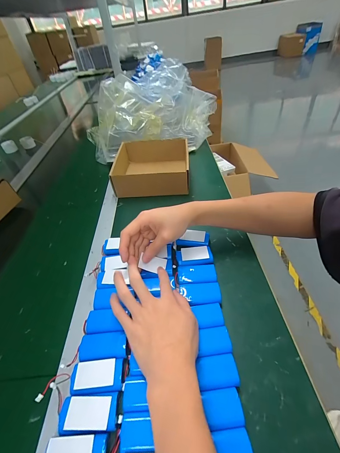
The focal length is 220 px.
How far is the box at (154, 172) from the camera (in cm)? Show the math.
Endpoints: (110, 169), (189, 169)
Real size: about 22.9 cm
Size in pixels = 189 - 110 = 79 px
Distance = focal length * real size / size in pixels = 220 * 22.9 / 79 = 63.8 cm
